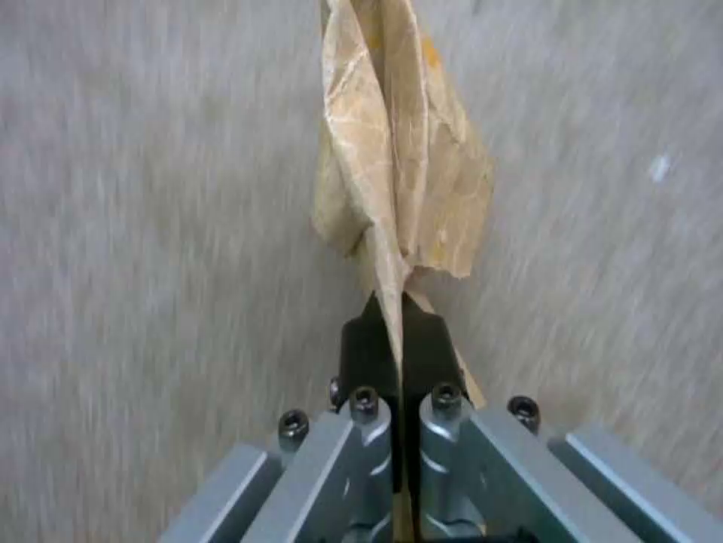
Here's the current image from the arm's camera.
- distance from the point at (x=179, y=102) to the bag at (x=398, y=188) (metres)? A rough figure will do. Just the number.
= 0.15
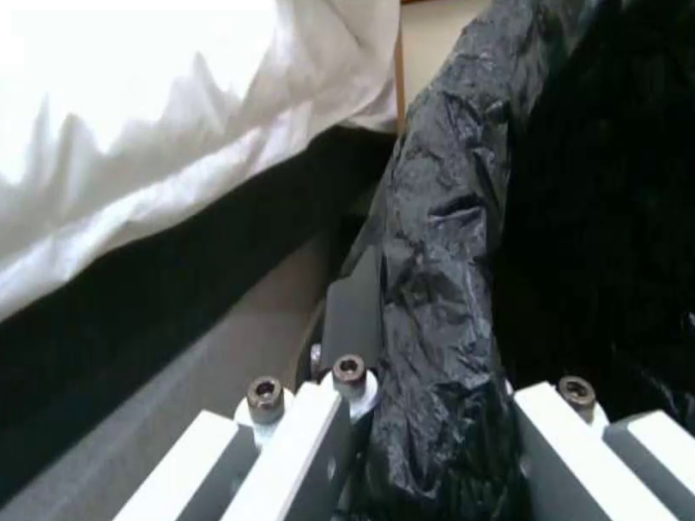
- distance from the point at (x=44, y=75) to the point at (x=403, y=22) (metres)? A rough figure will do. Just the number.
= 0.50
